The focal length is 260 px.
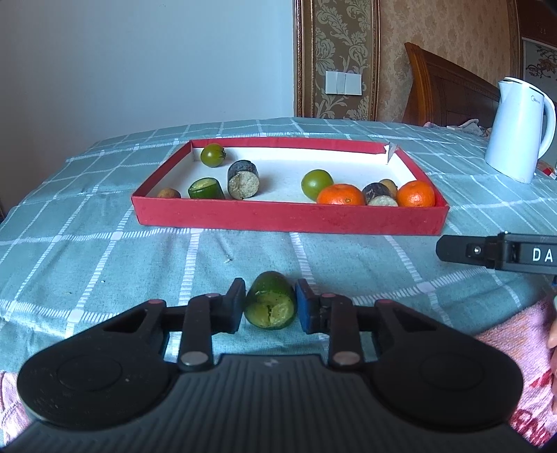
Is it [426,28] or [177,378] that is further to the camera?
[426,28]

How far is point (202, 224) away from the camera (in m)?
0.239

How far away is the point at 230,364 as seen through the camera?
2.28 inches

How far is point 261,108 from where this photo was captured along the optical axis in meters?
0.879

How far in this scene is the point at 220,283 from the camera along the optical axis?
18.7cm

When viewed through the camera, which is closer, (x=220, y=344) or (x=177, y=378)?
(x=177, y=378)

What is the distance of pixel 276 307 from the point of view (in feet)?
0.438

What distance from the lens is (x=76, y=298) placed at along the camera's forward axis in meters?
0.162

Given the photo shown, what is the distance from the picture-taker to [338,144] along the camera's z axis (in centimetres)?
37.3

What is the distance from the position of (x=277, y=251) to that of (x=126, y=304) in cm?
12.9

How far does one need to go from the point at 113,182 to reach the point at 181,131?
30.1 cm

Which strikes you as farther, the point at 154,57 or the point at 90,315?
the point at 154,57

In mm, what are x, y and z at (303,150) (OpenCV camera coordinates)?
(50, -106, 379)

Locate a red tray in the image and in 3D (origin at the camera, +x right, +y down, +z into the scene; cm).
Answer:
(288,218), at (1.6, -0.2, 22.6)

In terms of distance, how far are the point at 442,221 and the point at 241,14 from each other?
2.865 feet

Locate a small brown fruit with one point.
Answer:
[169, 192]

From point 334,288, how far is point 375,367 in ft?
0.422

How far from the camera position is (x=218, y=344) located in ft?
0.466

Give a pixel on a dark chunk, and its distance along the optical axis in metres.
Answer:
[377,193], 0.231 metres

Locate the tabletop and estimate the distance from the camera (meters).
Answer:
(104, 251), 0.215 meters

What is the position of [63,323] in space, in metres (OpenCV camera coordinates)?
(-0.158, 0.078, 0.139)

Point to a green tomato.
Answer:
(316, 184)

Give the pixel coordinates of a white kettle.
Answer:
(518, 129)
